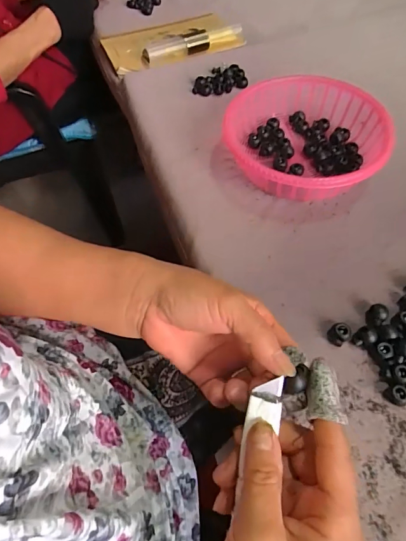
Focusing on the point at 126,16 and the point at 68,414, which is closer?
the point at 68,414

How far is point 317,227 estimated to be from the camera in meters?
0.383

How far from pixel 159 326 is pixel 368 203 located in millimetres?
269

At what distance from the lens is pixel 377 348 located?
0.304 metres

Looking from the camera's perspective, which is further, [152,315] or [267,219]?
[267,219]

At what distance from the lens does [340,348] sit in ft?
1.035

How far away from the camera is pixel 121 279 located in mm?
275

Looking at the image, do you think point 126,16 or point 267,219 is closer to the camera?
point 267,219

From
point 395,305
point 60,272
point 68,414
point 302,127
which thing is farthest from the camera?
point 302,127

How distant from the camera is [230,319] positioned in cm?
24.2

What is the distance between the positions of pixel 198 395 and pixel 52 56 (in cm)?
69.1

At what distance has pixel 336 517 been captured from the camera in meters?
0.201

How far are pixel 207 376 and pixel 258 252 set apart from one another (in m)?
0.136

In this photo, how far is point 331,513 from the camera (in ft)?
0.663

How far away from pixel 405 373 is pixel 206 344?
0.153 meters

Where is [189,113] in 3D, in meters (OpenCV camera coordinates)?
(-0.018, -0.206, 0.487)

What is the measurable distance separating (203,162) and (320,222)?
15.2 centimetres

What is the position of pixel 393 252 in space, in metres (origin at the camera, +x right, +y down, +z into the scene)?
(0.183, -0.018, 0.365)

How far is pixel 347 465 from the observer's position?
214mm

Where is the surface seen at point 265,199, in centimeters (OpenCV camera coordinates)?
(6.7, -7.7, 40.2)

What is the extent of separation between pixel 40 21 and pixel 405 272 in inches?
26.39

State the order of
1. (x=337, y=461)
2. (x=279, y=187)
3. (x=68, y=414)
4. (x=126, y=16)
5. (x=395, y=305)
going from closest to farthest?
(x=337, y=461)
(x=68, y=414)
(x=395, y=305)
(x=279, y=187)
(x=126, y=16)

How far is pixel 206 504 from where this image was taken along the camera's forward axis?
0.384 meters
